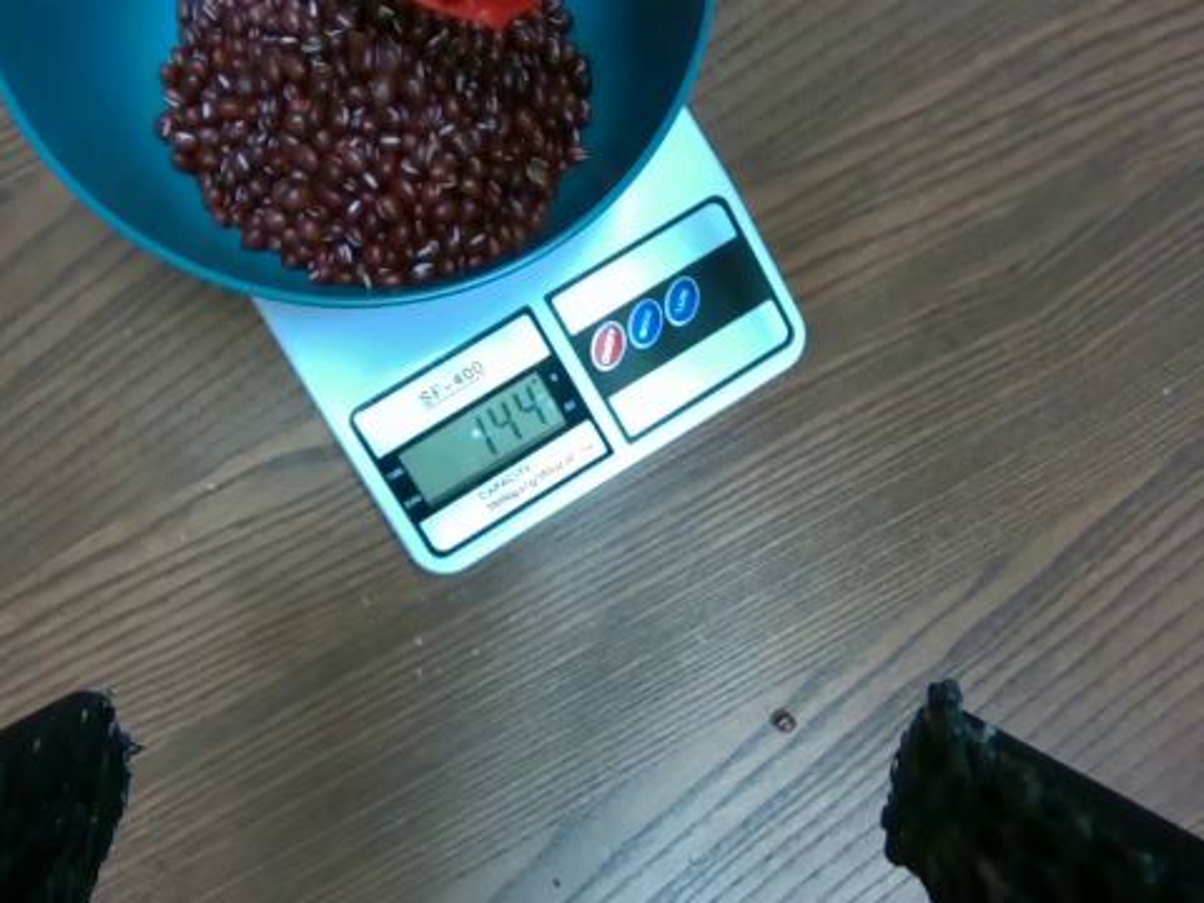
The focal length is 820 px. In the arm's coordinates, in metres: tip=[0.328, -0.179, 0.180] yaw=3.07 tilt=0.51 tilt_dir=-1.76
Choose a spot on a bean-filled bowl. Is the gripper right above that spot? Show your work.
Bean-filled bowl: at (347, 151)
Spot straight below the gripper: (486, 576)
Error right in the picture ≈ -0.040 m
Error up in the picture ≈ 0.118 m
Picture right, in the arm's axes = (cos(yaw), sin(yaw)) = (cos(3.07), sin(3.07)) = (-0.997, 0.072)
Picture up, in the arm's axes = (-sin(yaw), cos(yaw)) = (-0.072, -0.997)
Move = error right × picture right + error up × picture up = -0.040 × (-0.997, 0.072) + 0.118 × (-0.072, -0.997) = (0.031, -0.121) m
Goal = tip + move = (0.328, -0.179) + (0.031, -0.121) = (0.359, -0.300) m
Length of the move = √(0.031² + (-0.121)²) = 0.125 m
Lined up (within 0.02 m)? 0.125 ≥ 0.02, so no
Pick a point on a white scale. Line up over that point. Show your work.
White scale: at (507, 390)
Spot straight below the gripper: (486, 576)
Error right in the picture ≈ 0.006 m
Error up in the picture ≈ 0.062 m
Picture right, in the arm's axes = (cos(yaw), sin(yaw)) = (cos(3.07), sin(3.07)) = (-0.997, 0.072)
Picture up, in the arm's axes = (-sin(yaw), cos(yaw)) = (-0.072, -0.997)
Move = error right × picture right + error up × picture up = 0.006 × (-0.997, 0.072) + 0.062 × (-0.072, -0.997) = (-0.010, -0.061) m
Goal = tip + move = (0.328, -0.179) + (-0.010, -0.061) = (0.318, -0.240) m
Length of the move = √((-0.010)² + (-0.061)²) = 0.062 m
Lined up already (within 0.02 m)? 0.062 ≥ 0.02, so no
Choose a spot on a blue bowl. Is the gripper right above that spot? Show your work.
Blue bowl: at (73, 51)
Spot straight below the gripper: (486, 576)
Error right in the picture ≈ -0.108 m
Error up in the picture ≈ 0.140 m
Picture right, in the arm's axes = (cos(yaw), sin(yaw)) = (cos(3.07), sin(3.07)) = (-0.997, 0.072)
Picture up, in the arm's axes = (-sin(yaw), cos(yaw)) = (-0.072, -0.997)
Move = error right × picture right + error up × picture up = -0.108 × (-0.997, 0.072) + 0.140 × (-0.072, -0.997) = (0.098, -0.147) m
Goal = tip + move = (0.328, -0.179) + (0.098, -0.147) = (0.426, -0.326) m
Length of the move = √(0.098² + (-0.147)²) = 0.177 m
Lined up (within 0.02 m)? 0.177 ≥ 0.02, so no
